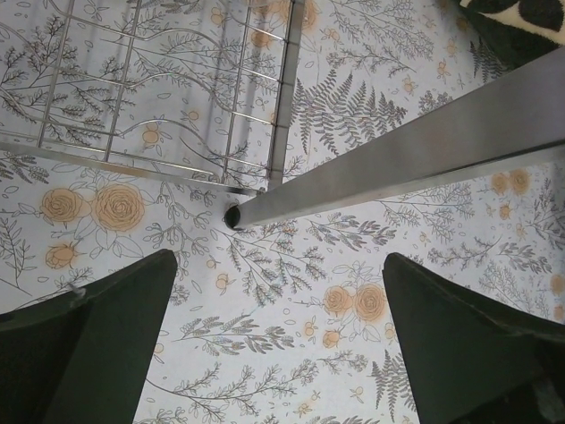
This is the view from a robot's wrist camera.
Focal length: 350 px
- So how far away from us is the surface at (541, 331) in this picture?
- 0.067 meters.
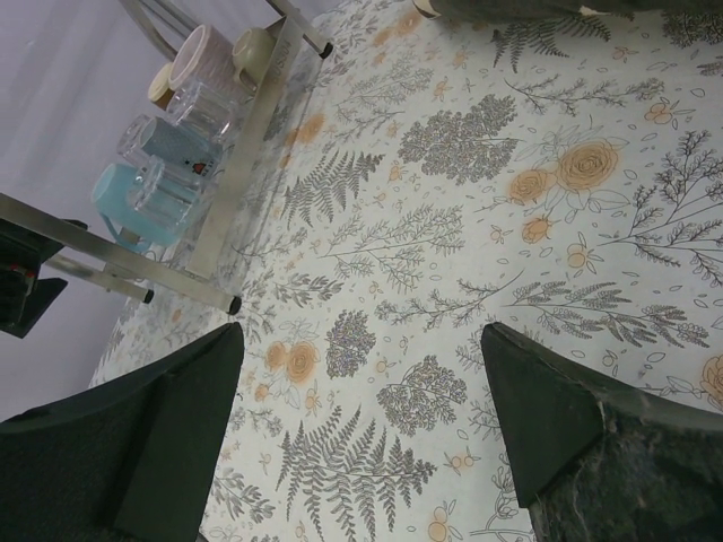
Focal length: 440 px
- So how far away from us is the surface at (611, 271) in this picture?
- 0.268 meters.
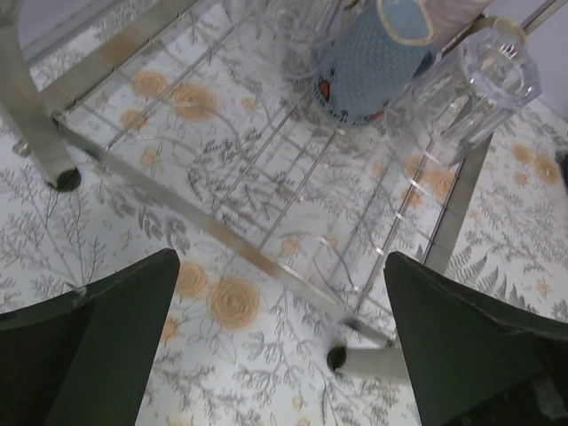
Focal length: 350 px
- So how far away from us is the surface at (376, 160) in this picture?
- 0.357 meters.
